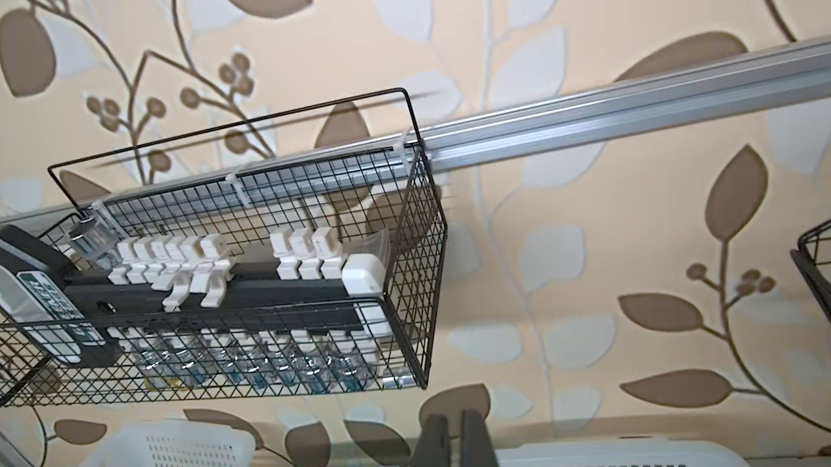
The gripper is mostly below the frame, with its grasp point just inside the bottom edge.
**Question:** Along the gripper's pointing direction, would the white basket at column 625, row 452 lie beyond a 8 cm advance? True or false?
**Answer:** True.

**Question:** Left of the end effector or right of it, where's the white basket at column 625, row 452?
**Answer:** Right.

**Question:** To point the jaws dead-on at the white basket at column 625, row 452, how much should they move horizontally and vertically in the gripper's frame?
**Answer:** Right 16.7 cm, down 30.6 cm.

